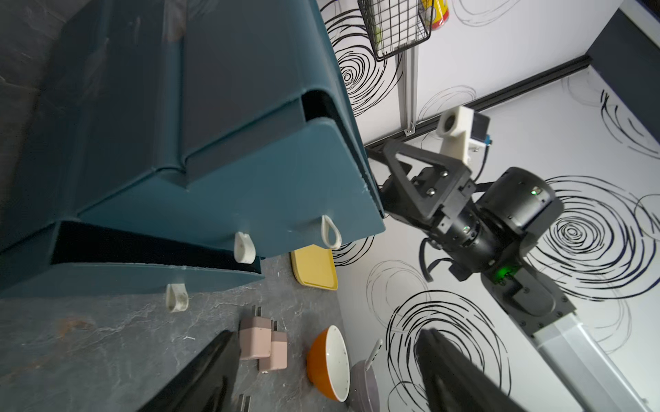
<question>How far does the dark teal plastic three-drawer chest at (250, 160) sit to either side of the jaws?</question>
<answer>0.033 meters to the left</answer>
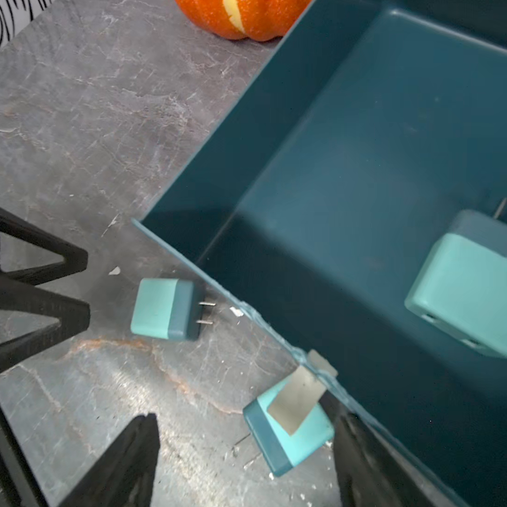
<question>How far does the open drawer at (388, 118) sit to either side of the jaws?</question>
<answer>0.080 meters to the right</answer>
